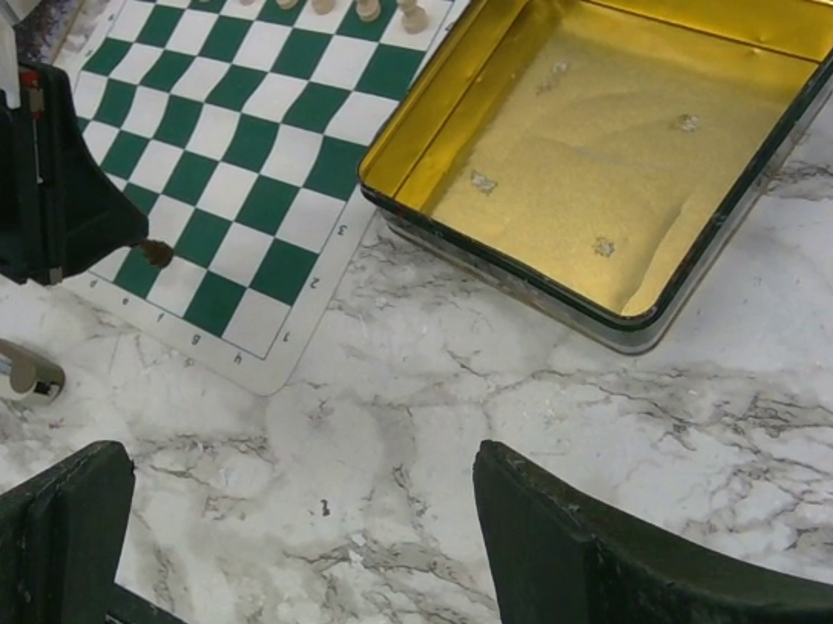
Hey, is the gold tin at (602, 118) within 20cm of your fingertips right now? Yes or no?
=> No.
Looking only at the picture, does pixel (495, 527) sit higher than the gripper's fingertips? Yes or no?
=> No.
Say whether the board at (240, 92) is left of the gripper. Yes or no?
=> Yes.
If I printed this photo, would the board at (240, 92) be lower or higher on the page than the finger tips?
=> Higher.
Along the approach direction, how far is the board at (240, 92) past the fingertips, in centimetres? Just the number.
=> 38
